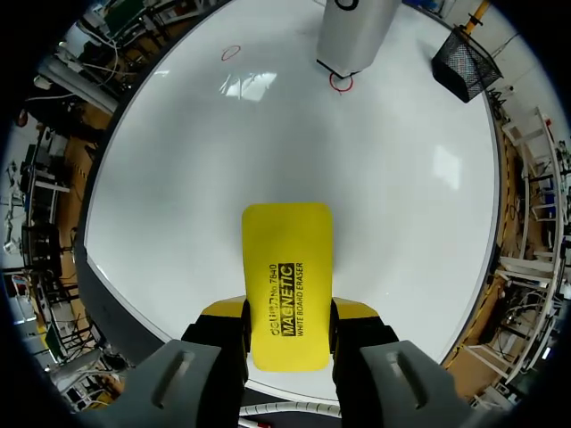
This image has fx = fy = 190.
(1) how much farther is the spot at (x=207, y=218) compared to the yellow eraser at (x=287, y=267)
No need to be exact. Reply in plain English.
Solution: How much farther the spot at (x=207, y=218) is than the yellow eraser at (x=287, y=267) from the camera: 7cm.
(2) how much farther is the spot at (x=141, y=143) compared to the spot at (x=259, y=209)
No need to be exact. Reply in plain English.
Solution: How much farther the spot at (x=141, y=143) is than the spot at (x=259, y=209) from the camera: 7cm.
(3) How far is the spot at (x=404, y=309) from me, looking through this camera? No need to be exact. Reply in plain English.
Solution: The estimated depth of the spot at (x=404, y=309) from the camera is 15cm.
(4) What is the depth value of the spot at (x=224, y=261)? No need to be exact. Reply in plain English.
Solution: Along the camera's viewing axis, the spot at (x=224, y=261) is 16cm out.
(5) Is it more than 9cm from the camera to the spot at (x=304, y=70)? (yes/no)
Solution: Yes
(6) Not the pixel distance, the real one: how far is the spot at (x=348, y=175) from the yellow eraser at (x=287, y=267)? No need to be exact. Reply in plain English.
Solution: Measured point to point, the spot at (x=348, y=175) and the yellow eraser at (x=287, y=267) are 10cm apart.
